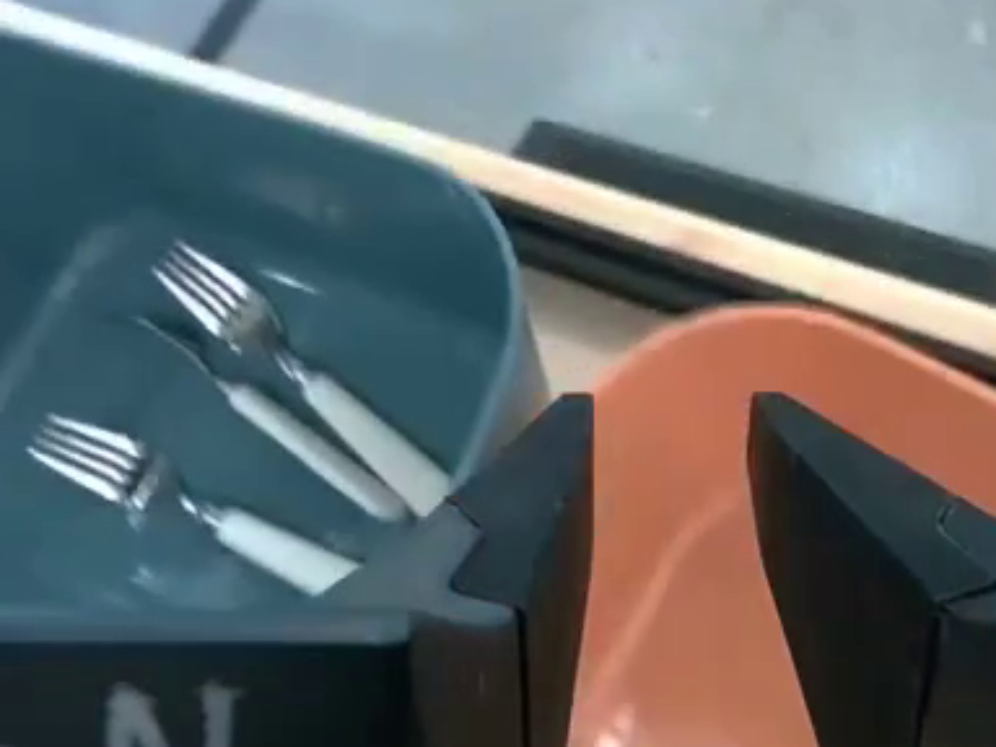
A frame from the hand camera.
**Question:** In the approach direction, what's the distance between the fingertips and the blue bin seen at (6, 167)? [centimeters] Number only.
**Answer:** 23.6

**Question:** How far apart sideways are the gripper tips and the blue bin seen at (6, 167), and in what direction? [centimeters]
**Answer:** left by 25.2

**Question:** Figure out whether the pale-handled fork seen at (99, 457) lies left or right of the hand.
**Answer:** left

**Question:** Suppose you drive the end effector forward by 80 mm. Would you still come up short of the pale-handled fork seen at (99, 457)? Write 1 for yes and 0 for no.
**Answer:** 1

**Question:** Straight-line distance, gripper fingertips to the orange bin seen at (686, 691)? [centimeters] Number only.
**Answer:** 20.2

